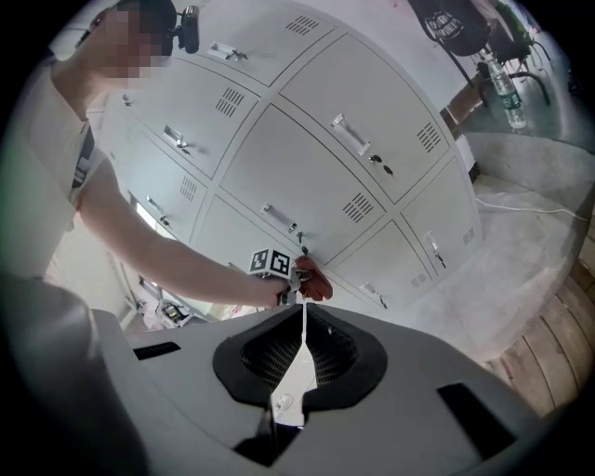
If you measured straight from the distant cloth located at (314, 278) to point (214, 131) with a ruler, what would you get? Answer: approx. 51.2 cm
Any idea how far point (308, 138) is from point (288, 184)? Answer: approx. 12.6 cm
So is the distant cloth located at (314, 278) further from the camera than 70 cm, would you say? (yes/no) Answer: no
How far does the camera sit from point (380, 127)? Answer: approx. 26.2 cm
How far apart are point (380, 127) and point (350, 166) in real space, point to point? Answer: approx. 12.7 cm
